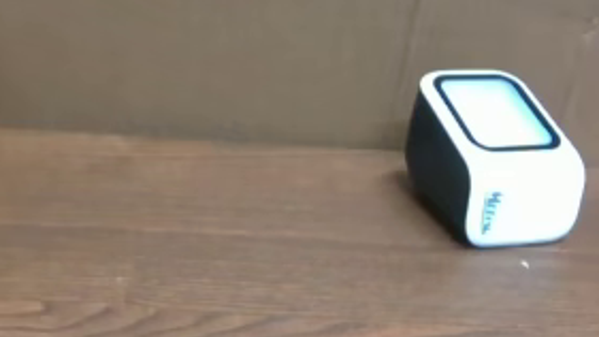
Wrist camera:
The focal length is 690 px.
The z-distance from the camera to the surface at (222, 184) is 54.8 cm.
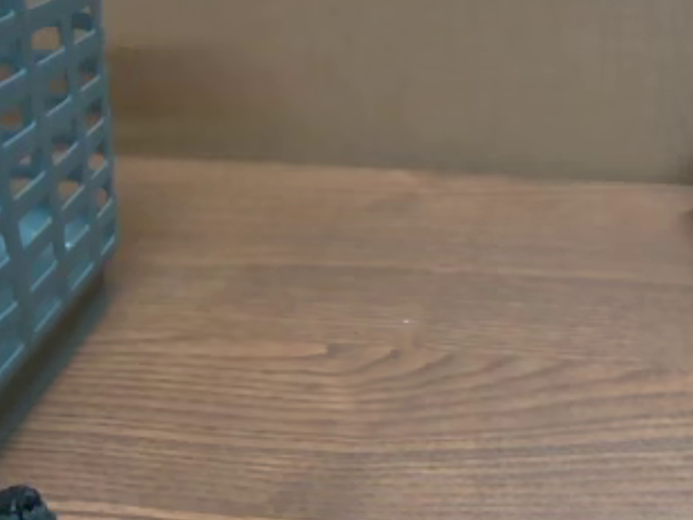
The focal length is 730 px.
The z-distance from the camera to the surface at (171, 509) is 31.5 cm.
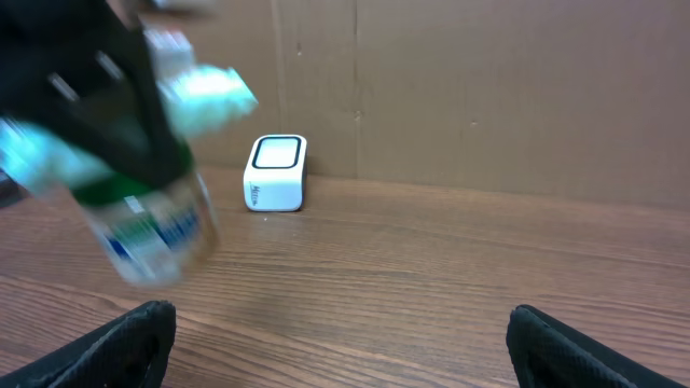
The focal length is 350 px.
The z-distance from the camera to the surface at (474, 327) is 32.9 cm.
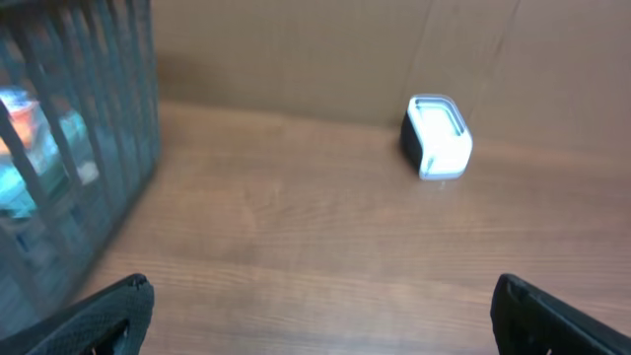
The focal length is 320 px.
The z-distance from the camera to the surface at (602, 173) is 63.4 cm.
